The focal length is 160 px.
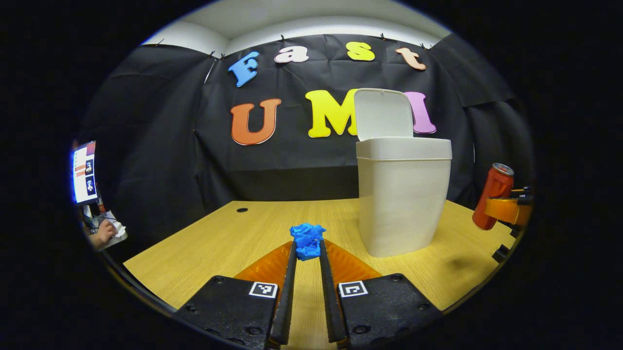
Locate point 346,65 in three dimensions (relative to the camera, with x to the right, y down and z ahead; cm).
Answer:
(20.9, -72.7, 63.8)

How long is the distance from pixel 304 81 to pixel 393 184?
0.756 m

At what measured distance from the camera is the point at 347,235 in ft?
1.248

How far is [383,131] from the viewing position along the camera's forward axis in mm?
372

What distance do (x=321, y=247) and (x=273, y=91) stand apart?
841 mm

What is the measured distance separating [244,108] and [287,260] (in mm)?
848

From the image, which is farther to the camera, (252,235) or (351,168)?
(351,168)

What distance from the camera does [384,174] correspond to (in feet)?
0.774

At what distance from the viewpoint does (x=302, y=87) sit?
0.674 meters

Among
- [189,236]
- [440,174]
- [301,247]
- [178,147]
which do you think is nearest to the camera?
[301,247]

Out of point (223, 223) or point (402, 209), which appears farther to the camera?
point (223, 223)

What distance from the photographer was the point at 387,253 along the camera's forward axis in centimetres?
25.5

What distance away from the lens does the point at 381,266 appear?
0.773ft

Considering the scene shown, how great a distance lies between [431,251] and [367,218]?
19.7 cm

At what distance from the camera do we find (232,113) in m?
0.706

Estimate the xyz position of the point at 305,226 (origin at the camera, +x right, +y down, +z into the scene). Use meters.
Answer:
(-0.004, 0.055, 0.153)

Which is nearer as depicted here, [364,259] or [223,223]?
[364,259]

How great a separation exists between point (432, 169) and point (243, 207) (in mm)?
675

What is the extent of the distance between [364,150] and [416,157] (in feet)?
0.360

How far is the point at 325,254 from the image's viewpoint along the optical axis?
11.4 centimetres

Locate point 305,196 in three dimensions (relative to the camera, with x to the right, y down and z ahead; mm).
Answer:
(-20, 90, 712)

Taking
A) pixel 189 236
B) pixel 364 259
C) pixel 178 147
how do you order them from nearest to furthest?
pixel 364 259, pixel 189 236, pixel 178 147

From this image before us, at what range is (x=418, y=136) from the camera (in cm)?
63.1
